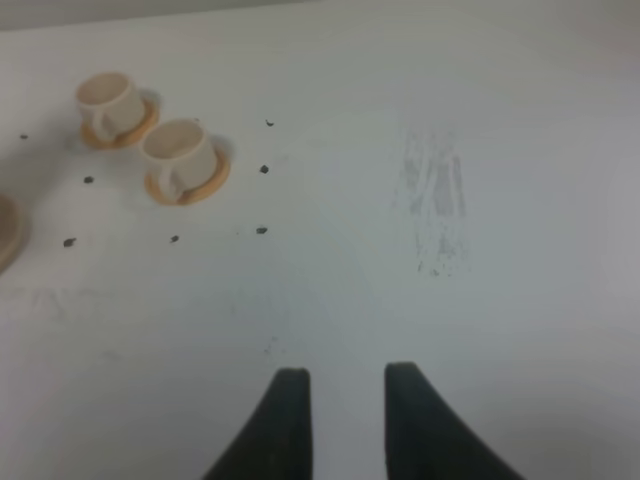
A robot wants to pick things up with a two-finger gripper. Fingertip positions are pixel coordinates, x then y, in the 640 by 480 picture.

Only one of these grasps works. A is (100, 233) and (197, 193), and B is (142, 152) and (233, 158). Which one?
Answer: B

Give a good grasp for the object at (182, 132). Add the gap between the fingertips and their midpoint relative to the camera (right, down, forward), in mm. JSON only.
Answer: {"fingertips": [[138, 181], [226, 151]], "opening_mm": 78, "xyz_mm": [-115, -66, 518]}

